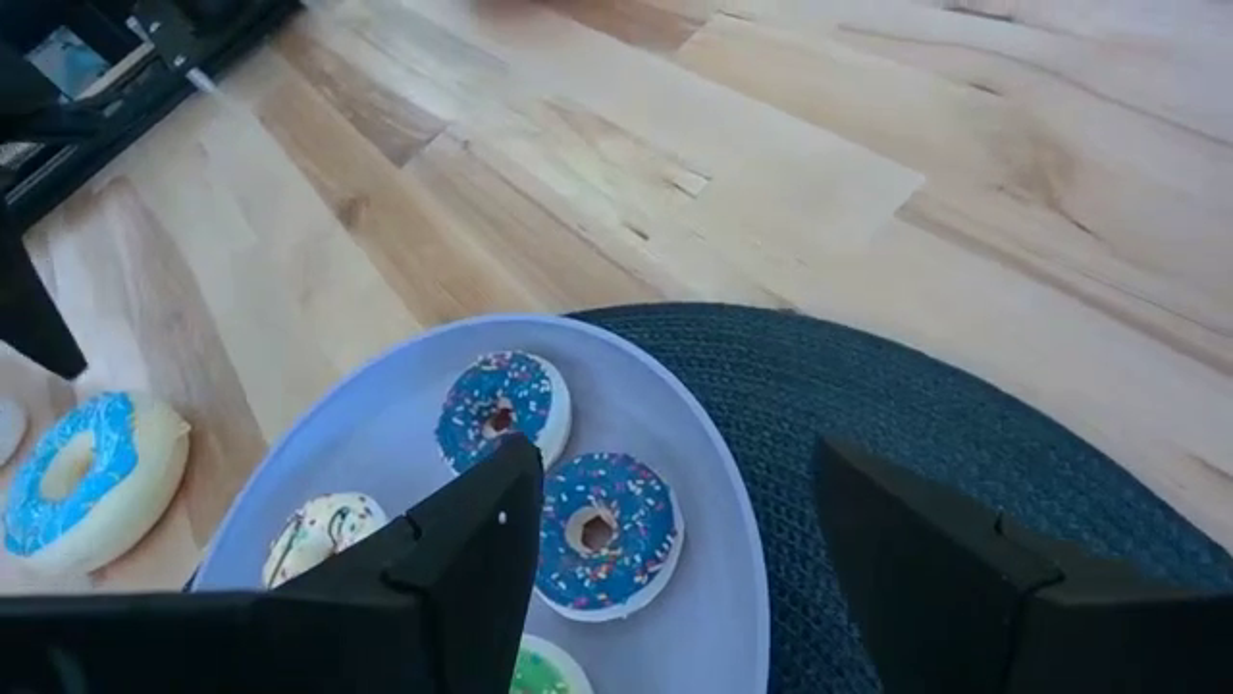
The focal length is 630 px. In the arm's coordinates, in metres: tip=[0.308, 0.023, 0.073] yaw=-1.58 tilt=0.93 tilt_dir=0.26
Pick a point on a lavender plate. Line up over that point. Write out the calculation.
Lavender plate: at (690, 646)
Where the gripper would land: (740, 535)
Error right in the picture ~ -0.017 m
Error up in the picture ~ -0.023 m
Picture right, in the arm's axes = (cos(yaw), sin(yaw)) = (cos(-1.58), sin(-1.58)) = (-0.009, -1.000)
Picture up, in the arm's axes = (-sin(yaw), cos(yaw)) = (1.000, -0.009)
Move = error right * picture right + error up * picture up = -0.017 * (-0.009, -1.000) + (-0.023) * (1.000, -0.009) = (-0.023, 0.017) m
Target = tip + move = (0.308, 0.023) + (-0.023, 0.017) = (0.285, 0.040) m
Length of the move = sqrt((-0.023)**2 + 0.017**2) = 0.029 m
Lined up before the move (within 0.02 m)? 0.029 >= 0.02, so no
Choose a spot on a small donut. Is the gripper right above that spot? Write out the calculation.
Small donut: at (507, 396)
Where the gripper would land: (740, 535)
Error right in the picture ~ -0.073 m
Error up in the picture ~ 0.053 m
Picture right, in the arm's axes = (cos(yaw), sin(yaw)) = (cos(-1.58), sin(-1.58)) = (-0.009, -1.000)
Picture up, in the arm's axes = (-sin(yaw), cos(yaw)) = (1.000, -0.009)
Move = error right * picture right + error up * picture up = -0.073 * (-0.009, -1.000) + 0.053 * (1.000, -0.009) = (0.054, 0.073) m
Target = tip + move = (0.308, 0.023) + (0.054, 0.073) = (0.362, 0.096) m
Length of the move = sqrt(0.054**2 + 0.073**2) = 0.091 m
Lined up (within 0.02 m)? 0.091 >= 0.02, so no
